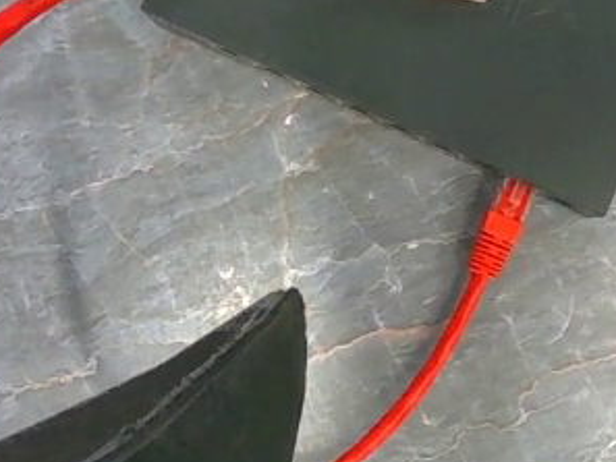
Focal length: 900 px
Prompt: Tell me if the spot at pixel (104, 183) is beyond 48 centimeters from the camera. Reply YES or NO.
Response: NO

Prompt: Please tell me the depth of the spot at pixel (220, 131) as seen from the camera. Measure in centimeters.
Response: It's 31.4 centimeters away.

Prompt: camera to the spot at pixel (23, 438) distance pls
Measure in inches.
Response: 3.8 inches from the camera.

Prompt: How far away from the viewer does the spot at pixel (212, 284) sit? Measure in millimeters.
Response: Roughly 314 millimeters.

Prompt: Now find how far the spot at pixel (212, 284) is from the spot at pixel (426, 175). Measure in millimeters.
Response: It's about 79 millimeters.

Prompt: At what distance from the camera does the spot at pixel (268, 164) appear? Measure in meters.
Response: It's 0.312 meters away.

